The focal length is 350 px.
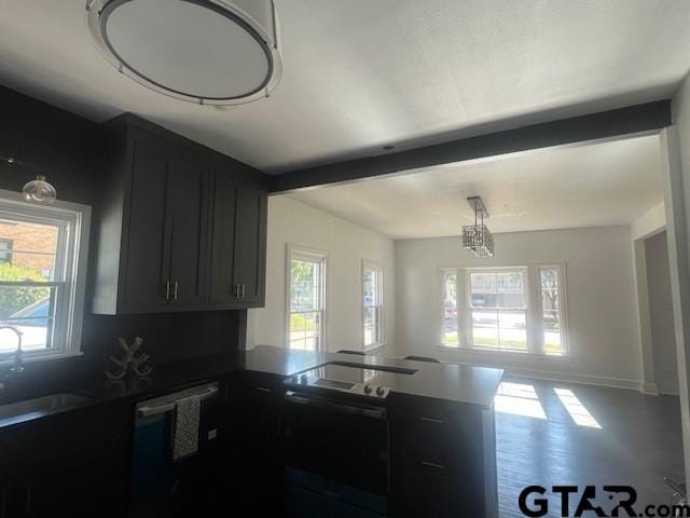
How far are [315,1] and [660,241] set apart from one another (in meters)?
6.77

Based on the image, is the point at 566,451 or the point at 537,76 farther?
the point at 566,451

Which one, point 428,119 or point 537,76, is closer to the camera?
point 537,76

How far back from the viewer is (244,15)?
35.8 inches

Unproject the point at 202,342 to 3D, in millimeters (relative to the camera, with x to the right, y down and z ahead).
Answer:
(-1251, 732, 3102)

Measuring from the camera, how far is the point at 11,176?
6.69 feet

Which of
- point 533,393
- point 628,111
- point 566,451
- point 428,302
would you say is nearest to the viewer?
point 628,111

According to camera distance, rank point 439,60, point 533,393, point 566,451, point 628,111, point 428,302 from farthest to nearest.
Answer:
1. point 428,302
2. point 533,393
3. point 566,451
4. point 628,111
5. point 439,60

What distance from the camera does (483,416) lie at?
1806 mm

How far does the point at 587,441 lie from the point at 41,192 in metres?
4.89

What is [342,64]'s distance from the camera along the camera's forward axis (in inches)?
70.4

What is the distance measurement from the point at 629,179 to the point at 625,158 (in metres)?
0.70

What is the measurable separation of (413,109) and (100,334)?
2.56 metres

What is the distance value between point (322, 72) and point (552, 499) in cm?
330

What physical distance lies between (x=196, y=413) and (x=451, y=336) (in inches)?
222

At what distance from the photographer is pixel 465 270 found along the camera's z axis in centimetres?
692

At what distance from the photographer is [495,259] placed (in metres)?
6.62

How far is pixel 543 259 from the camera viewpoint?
627 centimetres

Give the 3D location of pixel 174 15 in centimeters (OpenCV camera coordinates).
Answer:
(-47, -67, 97)

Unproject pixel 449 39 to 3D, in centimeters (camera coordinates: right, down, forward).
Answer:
(47, -99, 160)

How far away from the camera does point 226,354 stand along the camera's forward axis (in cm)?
318

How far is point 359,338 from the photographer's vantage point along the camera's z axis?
5664 mm

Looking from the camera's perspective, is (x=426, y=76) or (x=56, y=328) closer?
(x=426, y=76)
